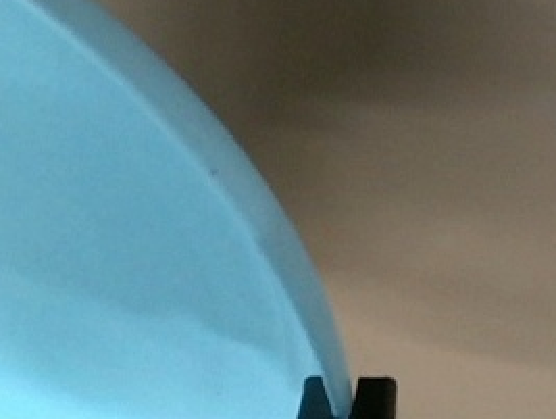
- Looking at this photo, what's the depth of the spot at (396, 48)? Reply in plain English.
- The estimated depth of the spot at (396, 48) from the camera is 24.9 centimeters.
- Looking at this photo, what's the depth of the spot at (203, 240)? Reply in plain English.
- The estimated depth of the spot at (203, 240) from the camera is 17.0 centimeters.
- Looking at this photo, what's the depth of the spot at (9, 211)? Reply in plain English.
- The estimated depth of the spot at (9, 211) from the camera is 19.7 centimeters.
